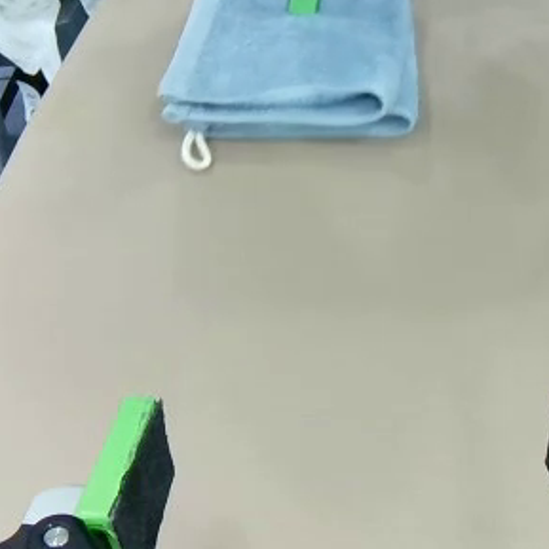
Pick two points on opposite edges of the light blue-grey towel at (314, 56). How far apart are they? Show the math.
Physical size ≈ 18.9 cm
Edge pixels: (173, 56), (415, 56)
Apparent size = 415 − 173 = 242 px
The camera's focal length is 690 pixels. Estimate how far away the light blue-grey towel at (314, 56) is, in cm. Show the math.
Distance from the camera = focal length × physical size / apparent size = 690 × 18.9 / 242 = 53.9 cm
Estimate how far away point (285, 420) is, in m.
0.36
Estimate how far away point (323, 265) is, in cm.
42.6
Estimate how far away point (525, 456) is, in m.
0.36
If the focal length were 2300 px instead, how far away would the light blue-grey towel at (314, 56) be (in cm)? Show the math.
Distance from the camera = focal length × physical size / apparent size = 2300 × 18.9 / 242 = 179.6 cm
